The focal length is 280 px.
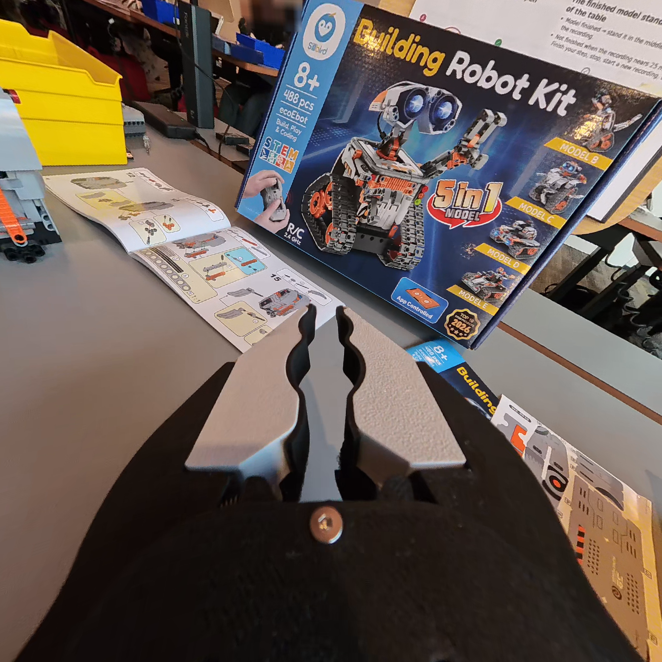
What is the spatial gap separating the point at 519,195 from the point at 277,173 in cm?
24.2

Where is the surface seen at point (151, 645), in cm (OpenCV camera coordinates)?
(-2.5, 4.3, 3.8)

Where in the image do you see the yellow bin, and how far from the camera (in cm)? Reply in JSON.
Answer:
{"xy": [61, 107], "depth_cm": 31.5}

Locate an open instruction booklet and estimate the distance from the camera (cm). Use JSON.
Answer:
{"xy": [179, 243], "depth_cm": 29.2}

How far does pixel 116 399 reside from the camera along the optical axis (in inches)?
7.00

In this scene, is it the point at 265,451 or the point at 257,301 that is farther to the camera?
the point at 257,301

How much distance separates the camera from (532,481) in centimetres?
6.1

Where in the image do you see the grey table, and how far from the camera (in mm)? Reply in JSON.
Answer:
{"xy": [89, 340], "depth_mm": 200}

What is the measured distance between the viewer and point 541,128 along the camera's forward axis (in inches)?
8.72

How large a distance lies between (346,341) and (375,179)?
23.2 cm

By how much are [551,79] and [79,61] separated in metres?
0.571

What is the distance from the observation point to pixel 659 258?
1122mm

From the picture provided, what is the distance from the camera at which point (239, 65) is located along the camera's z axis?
1.717 m

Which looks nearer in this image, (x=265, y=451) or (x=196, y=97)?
(x=265, y=451)

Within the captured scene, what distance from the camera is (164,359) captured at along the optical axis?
206 millimetres

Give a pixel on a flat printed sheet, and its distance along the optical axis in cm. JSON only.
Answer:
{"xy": [573, 501], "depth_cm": 21.1}

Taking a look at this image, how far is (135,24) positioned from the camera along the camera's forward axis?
2.127 meters

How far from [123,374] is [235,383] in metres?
0.154

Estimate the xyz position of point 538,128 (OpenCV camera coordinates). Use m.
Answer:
(0.166, -0.162, 0.222)

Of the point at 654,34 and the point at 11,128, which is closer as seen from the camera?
the point at 11,128

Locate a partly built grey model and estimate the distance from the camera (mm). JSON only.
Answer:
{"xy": [18, 200], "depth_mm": 218}

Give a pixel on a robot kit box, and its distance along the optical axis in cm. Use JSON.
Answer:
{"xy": [430, 179], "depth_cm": 25.7}

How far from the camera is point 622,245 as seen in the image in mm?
1382
